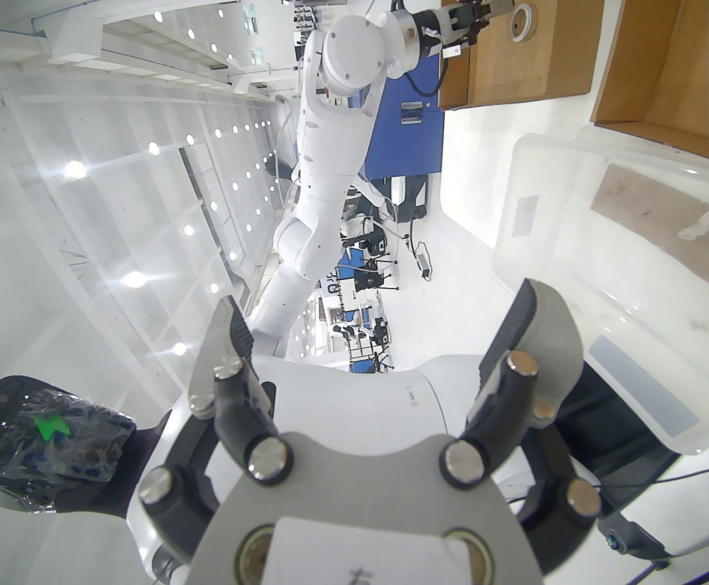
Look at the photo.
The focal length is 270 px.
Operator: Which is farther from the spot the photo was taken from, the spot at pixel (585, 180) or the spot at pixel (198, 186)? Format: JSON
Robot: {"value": "spot at pixel (198, 186)"}
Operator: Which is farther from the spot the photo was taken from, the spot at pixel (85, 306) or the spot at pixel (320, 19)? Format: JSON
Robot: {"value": "spot at pixel (320, 19)"}
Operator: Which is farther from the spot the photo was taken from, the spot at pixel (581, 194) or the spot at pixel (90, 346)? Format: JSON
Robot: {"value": "spot at pixel (90, 346)"}
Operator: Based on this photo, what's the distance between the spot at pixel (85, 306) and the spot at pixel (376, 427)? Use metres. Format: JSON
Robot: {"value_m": 3.94}
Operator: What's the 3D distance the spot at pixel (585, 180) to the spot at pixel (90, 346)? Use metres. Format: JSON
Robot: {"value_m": 4.32}
